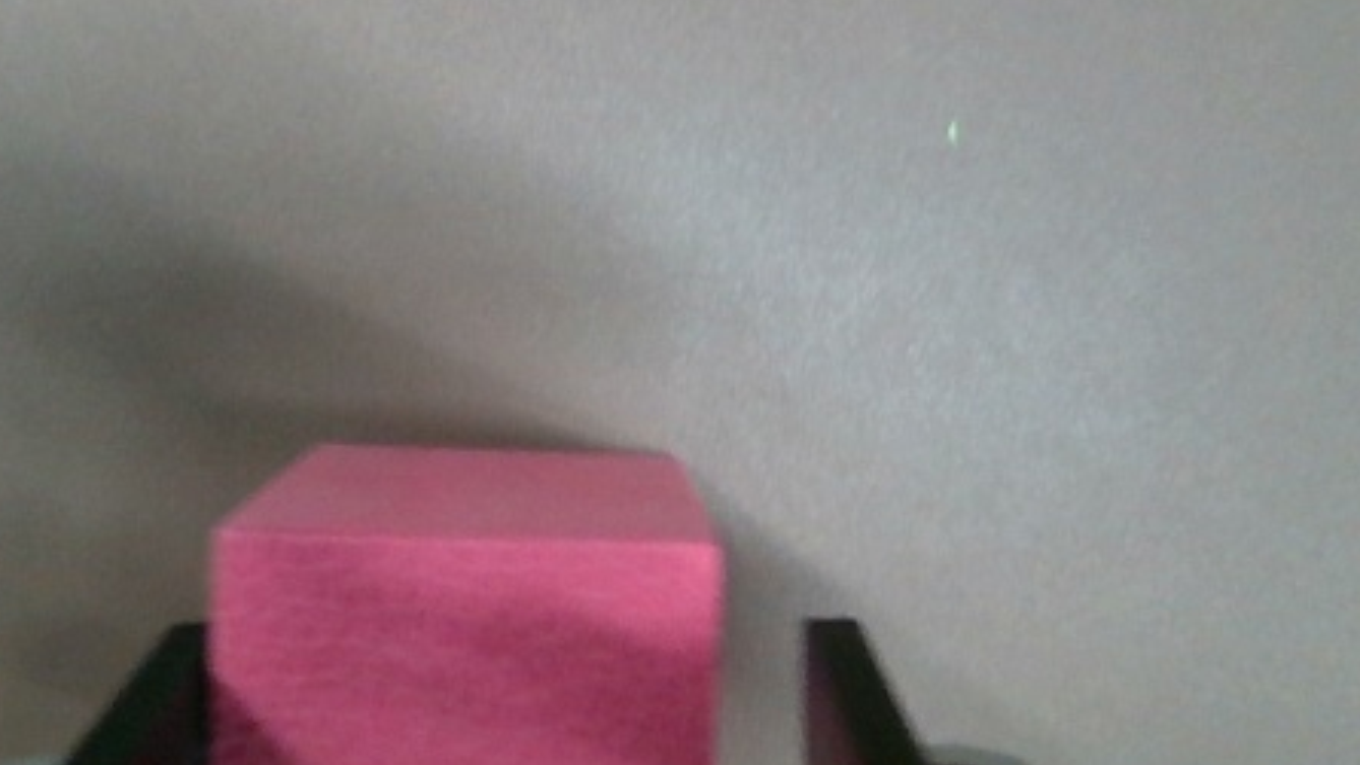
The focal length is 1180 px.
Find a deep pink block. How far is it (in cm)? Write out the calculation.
Position in the image: (461, 644)
Edge pixels: (214, 699), (715, 699)
Size in pixels = 715 - 214 = 501 px
Real size ~ 5.6 cm
Distance from the camera = focal length * real size / size in pixels = 1180 * 5.6 / 501 = 13.2 cm
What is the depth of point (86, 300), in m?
0.191
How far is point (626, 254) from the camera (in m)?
0.193
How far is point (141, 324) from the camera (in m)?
0.191
